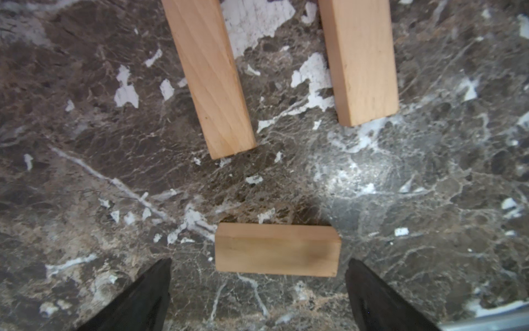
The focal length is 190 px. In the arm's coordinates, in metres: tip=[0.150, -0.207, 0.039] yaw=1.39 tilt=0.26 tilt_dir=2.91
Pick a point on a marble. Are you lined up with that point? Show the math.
Marble: pixel (428, 170)
Where the gripper would land: (258, 250)
Gap right in the picture: about 0.103 m
Gap up in the picture: about 0.043 m
Picture right, in the arm's axes = (cos(yaw), sin(yaw)) = (cos(1.39), sin(1.39)) = (0.180, 0.984)
Picture up, in the arm's axes = (-sin(yaw), cos(yaw)) = (-0.984, 0.180)
Move = gap right * picture right + gap up * picture up = 0.103 * (0.180, 0.984) + 0.043 * (-0.984, 0.180) = (-0.024, 0.109) m
Goal = tip + move = (0.150, -0.207) + (-0.024, 0.109) = (0.126, -0.098) m
Length of the move = sqrt((-0.024)^2 + 0.109^2) = 0.112 m
Lined up (within 0.02 m)? 0.112 >= 0.02, so no
